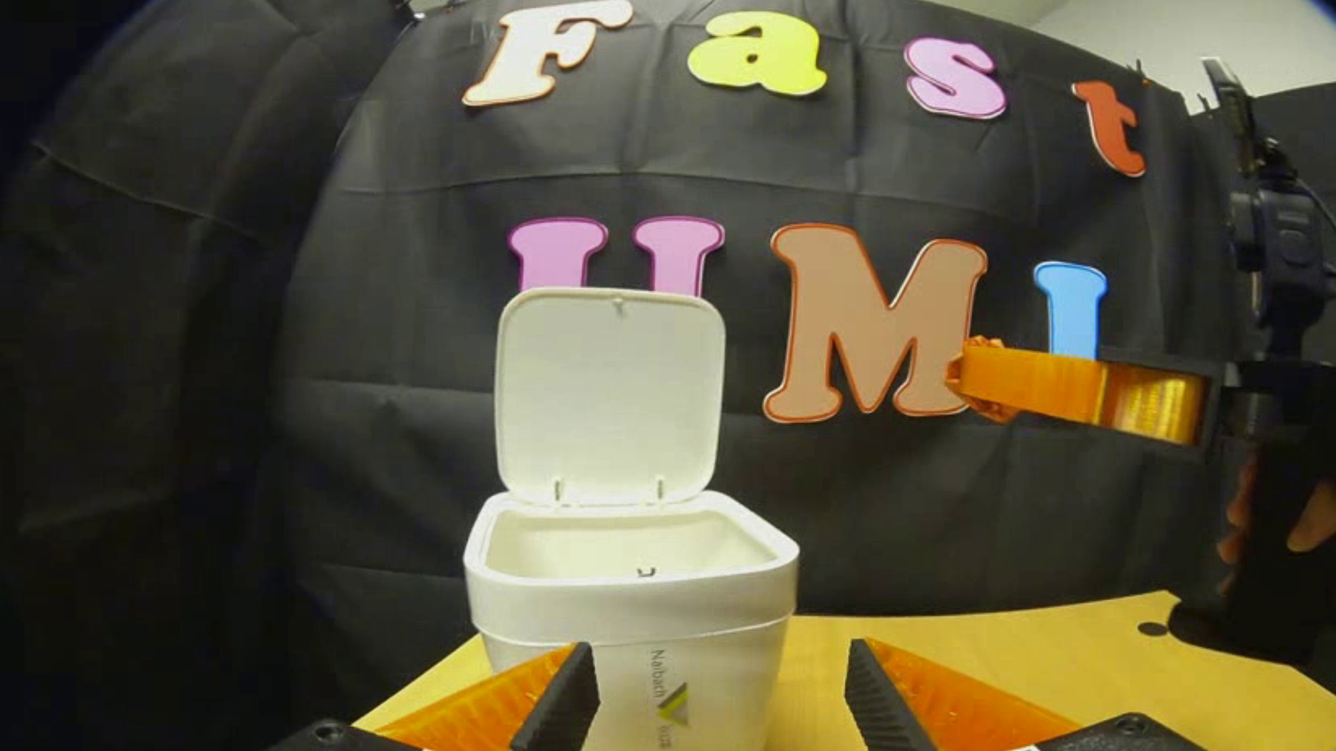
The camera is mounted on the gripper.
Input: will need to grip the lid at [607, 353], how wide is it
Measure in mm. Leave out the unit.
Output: 187
